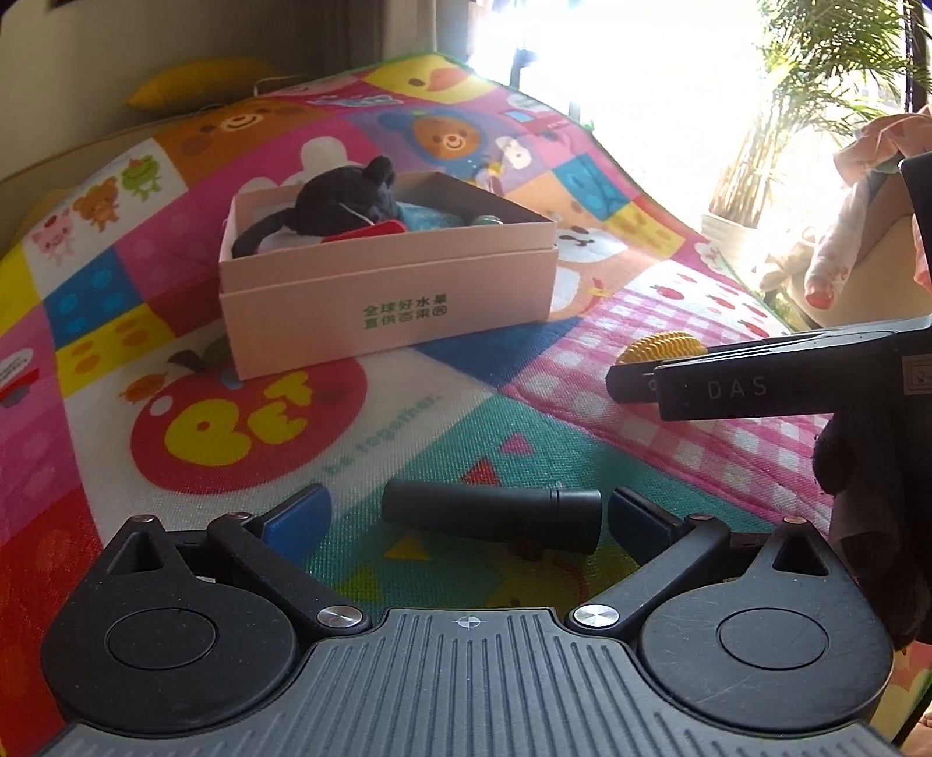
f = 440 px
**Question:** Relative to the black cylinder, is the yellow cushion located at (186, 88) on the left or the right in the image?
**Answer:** left

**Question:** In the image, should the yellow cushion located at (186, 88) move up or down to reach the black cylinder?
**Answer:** down

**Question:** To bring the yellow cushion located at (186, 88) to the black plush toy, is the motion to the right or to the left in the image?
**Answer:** right

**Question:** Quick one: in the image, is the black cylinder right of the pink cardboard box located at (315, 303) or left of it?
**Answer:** right

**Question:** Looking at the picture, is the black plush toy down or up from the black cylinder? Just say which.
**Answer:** up

